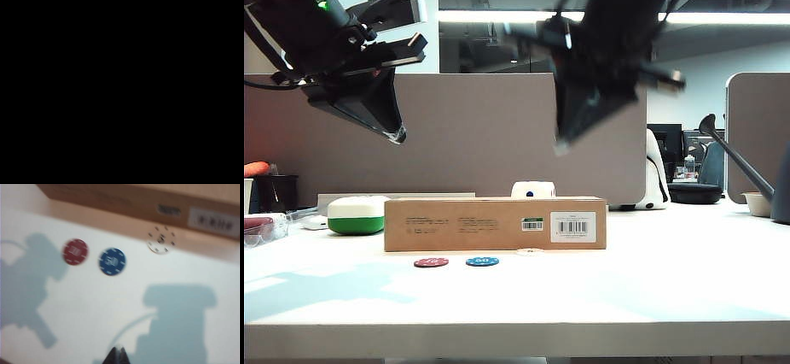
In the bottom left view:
The side of the gripper that the white chip at pixel column 161, row 242 is on is the right.
Depth-wise, along the approach, the white chip at pixel column 161, row 242 lies in front of the fingers by 17.7 cm.
